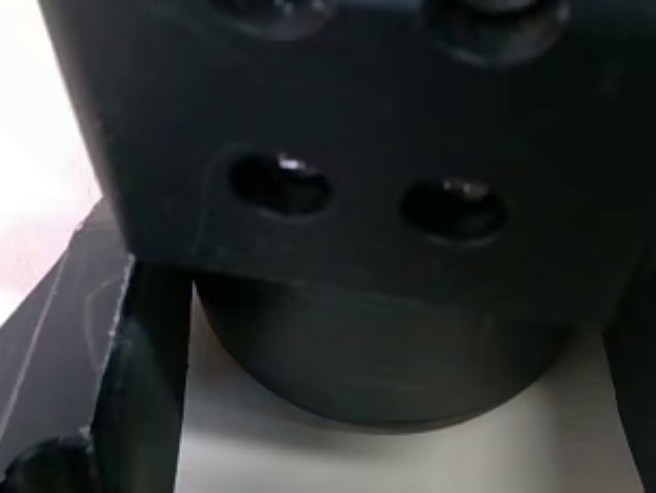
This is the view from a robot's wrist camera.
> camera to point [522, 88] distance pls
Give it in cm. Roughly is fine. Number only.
5
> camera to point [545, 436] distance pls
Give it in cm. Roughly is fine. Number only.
9
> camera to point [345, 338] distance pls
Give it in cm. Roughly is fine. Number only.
8
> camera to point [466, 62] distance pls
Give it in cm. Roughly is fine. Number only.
5
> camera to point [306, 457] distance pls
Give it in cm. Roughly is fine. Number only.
9
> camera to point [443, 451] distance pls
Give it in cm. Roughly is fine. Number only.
9
